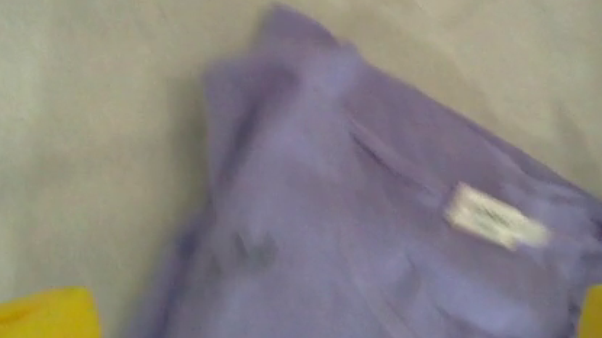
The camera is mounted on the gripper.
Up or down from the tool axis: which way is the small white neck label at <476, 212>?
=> down
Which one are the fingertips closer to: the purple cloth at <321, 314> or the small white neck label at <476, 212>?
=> purple cloth
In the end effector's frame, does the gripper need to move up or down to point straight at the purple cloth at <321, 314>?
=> down
